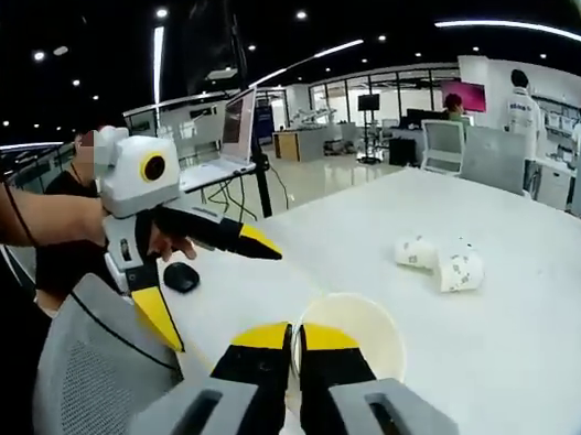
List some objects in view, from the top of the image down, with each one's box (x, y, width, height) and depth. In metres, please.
1. pink display screen: [441, 81, 45, 31]; 1.900 m
2. laptop: [180, 88, 77, 104]; 0.752 m
3. black monitor: [358, 95, 21, 16]; 3.996 m
4. black monitor: [399, 109, 49, 20]; 3.933 m
5. gray mesh chair: [421, 120, 43, 55]; 1.742 m
6. white paper cup: [395, 236, 44, 35]; 0.374 m
7. white paper cup: [435, 252, 49, 40]; 0.297 m
8. black computer mouse: [163, 262, 37, 31]; 0.419 m
9. white paper cup: [292, 293, 114, 89]; 0.119 m

